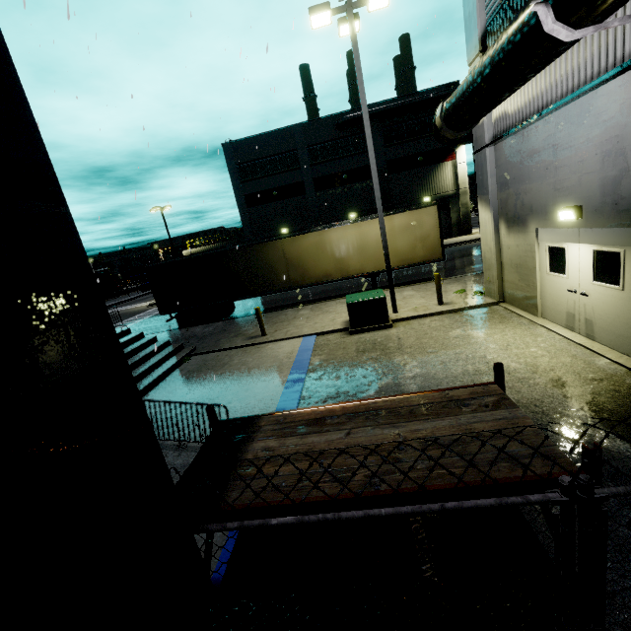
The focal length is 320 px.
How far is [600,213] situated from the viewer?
6109 millimetres

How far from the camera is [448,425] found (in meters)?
2.21

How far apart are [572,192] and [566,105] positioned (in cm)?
174

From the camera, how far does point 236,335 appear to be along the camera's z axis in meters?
13.6

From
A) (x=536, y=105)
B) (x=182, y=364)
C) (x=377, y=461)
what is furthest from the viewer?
(x=182, y=364)

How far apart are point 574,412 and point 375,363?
13.8 ft

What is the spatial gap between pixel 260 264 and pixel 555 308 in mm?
12360

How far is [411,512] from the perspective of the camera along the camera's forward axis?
5.17ft

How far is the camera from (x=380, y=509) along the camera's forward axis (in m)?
1.62

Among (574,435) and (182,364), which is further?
(182,364)

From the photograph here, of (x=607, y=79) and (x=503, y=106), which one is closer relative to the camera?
(x=607, y=79)

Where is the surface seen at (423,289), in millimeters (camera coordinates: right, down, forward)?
(5013, -1213, 14648)

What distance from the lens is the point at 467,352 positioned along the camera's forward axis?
25.9 ft

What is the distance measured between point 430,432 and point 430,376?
17.5ft

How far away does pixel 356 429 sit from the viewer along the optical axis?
7.81 ft

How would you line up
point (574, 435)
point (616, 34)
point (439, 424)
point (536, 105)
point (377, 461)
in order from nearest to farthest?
point (377, 461), point (439, 424), point (574, 435), point (616, 34), point (536, 105)

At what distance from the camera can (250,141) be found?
3419 centimetres

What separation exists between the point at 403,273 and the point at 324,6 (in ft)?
48.1

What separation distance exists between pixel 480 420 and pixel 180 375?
401 inches

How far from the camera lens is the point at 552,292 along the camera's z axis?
8.19 metres

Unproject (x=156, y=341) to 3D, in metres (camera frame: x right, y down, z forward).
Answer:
(-6.44, 1.06, 12.77)

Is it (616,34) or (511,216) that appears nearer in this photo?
(616,34)

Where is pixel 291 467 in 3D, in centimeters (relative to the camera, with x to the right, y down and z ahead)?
(-16, 103, 212)
